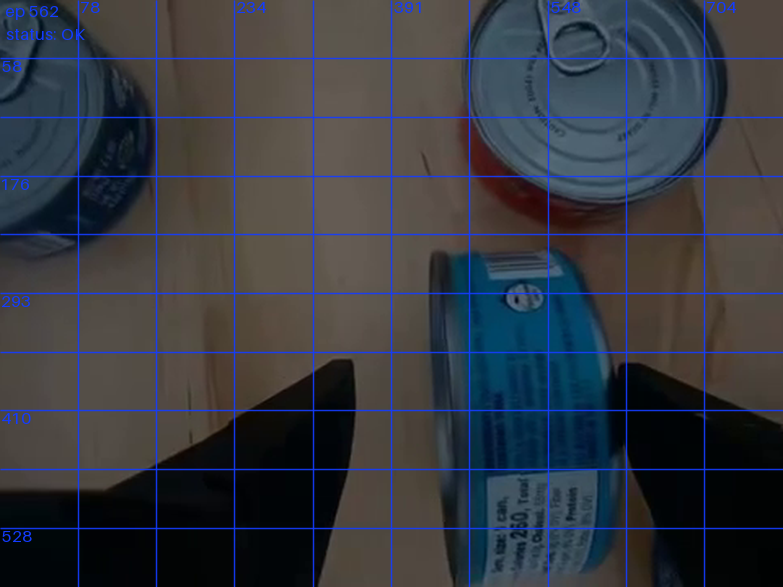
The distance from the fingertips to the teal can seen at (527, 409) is 8 millimeters.
